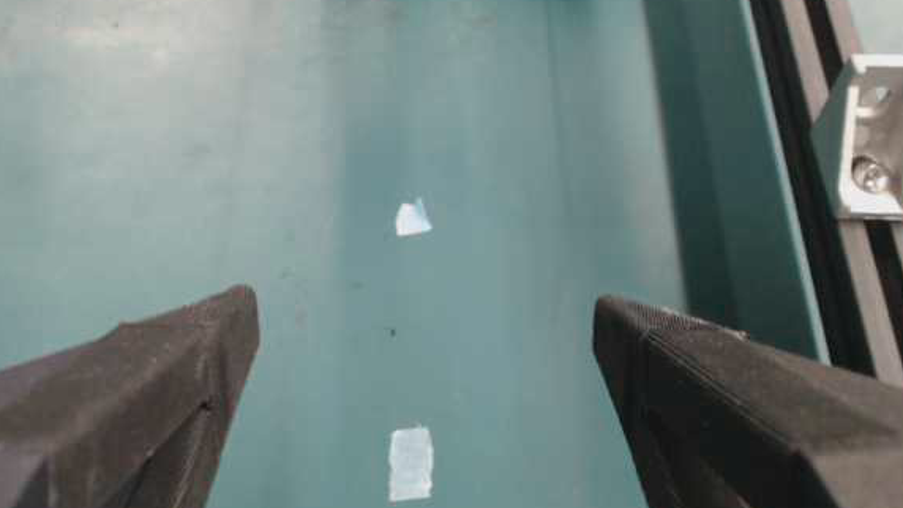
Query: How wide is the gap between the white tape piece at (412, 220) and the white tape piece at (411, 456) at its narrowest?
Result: 2.2 in.
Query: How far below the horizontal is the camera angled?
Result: 55 degrees.
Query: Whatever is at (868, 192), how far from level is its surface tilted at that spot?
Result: 2 degrees.
